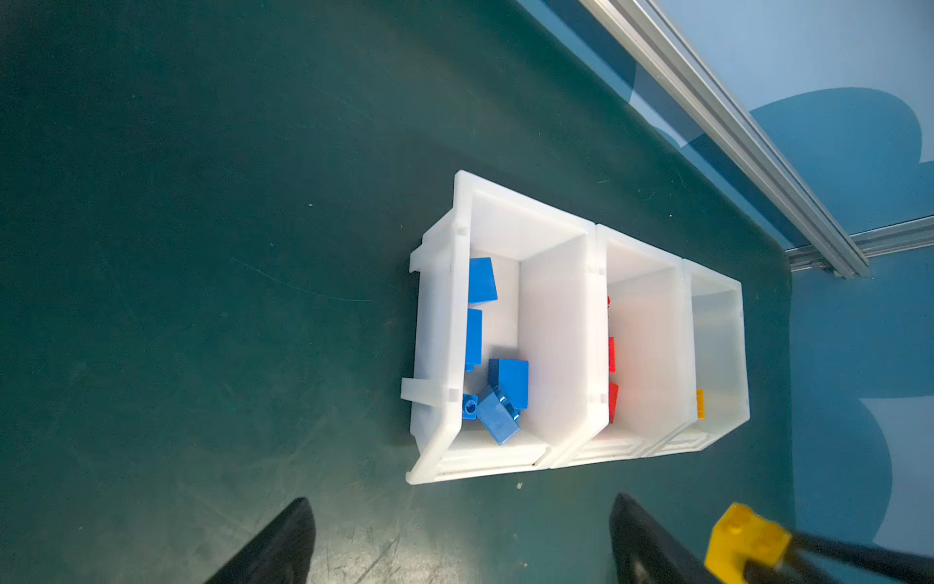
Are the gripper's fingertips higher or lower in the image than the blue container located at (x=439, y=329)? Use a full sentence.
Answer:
In the image, the gripper's fingertips appear lower than the blue container located at (x=439, y=329).
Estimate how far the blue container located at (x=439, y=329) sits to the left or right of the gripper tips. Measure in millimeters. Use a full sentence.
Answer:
In the left-right direction, the blue container located at (x=439, y=329) is displaced from the claw by 11 millimeters left.
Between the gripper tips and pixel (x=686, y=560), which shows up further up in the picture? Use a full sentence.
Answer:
In the picture, the gripper tips appear further up.
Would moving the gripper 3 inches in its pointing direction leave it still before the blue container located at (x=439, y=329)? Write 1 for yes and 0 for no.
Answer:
1
